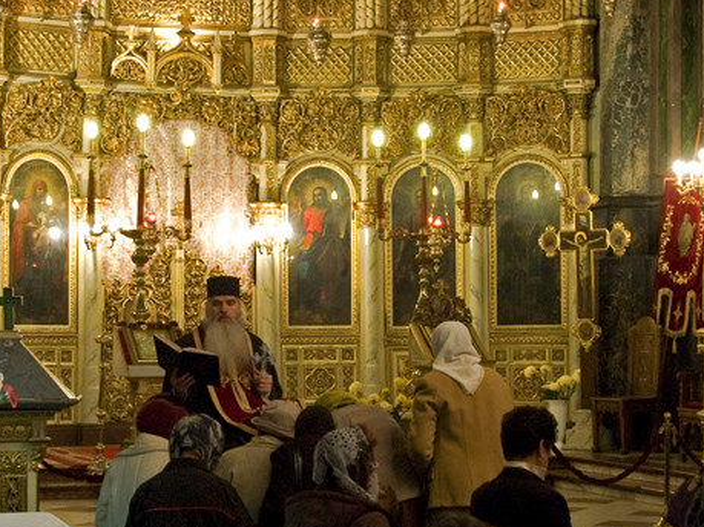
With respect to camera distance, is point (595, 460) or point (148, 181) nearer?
point (595, 460)

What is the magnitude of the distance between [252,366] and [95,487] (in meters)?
7.25

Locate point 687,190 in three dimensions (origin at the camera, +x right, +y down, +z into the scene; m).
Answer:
(3.64, -0.79, 16.50)

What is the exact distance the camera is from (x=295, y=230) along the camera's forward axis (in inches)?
773

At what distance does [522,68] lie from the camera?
1964 cm

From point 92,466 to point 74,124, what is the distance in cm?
623

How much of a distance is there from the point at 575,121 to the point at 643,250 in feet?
7.08

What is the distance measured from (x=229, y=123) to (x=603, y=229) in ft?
16.3

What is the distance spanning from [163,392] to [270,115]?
13.0 meters

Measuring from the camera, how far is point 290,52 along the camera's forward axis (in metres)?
19.9

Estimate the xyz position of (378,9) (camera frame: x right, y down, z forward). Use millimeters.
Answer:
(336, -3302, 19718)

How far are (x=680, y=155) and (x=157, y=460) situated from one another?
13.0 m

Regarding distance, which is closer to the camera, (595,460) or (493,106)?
(595,460)

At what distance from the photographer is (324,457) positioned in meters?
4.43

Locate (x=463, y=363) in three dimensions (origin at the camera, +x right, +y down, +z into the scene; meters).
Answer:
(0.47, 0.42, 6.33)

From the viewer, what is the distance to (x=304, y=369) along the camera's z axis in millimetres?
19510

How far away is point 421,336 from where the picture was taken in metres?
10.1

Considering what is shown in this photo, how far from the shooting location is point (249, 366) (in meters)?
7.05

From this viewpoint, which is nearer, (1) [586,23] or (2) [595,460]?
(2) [595,460]

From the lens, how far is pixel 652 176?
1805 centimetres

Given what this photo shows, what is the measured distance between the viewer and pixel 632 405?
16.9 m
